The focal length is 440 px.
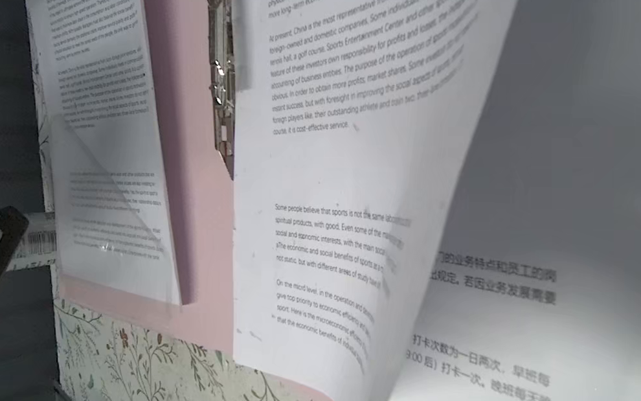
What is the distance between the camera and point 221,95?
10.03 inches

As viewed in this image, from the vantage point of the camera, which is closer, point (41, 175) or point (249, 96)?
point (249, 96)

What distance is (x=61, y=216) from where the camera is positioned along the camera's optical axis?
44.0cm

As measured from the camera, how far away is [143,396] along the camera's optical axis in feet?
1.34

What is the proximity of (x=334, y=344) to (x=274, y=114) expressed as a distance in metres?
0.11

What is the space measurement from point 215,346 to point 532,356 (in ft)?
0.71

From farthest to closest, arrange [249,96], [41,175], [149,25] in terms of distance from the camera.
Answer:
[41,175] > [149,25] > [249,96]

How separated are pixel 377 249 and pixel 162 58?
21.0cm

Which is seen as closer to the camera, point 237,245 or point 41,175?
point 237,245

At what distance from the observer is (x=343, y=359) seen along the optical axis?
20.9cm

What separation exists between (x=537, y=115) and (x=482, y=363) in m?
0.09

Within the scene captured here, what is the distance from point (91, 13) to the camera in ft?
1.17

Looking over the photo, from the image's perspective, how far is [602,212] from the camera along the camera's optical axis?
12.2 cm

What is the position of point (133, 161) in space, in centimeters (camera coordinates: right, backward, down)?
(-13.8, -34.3, -2.6)

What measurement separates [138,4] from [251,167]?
0.499 ft

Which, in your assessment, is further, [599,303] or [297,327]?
[297,327]

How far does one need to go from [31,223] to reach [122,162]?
8.78 inches

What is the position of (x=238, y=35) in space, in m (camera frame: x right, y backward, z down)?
(-0.043, -0.245, -0.083)

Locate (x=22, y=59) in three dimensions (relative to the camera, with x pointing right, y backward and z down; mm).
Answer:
(-383, -616, -171)

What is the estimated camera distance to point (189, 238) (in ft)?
1.01

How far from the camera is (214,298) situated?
0.966 feet

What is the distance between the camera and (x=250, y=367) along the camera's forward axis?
264mm

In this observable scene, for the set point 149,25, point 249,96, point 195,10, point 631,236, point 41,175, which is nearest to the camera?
point 631,236
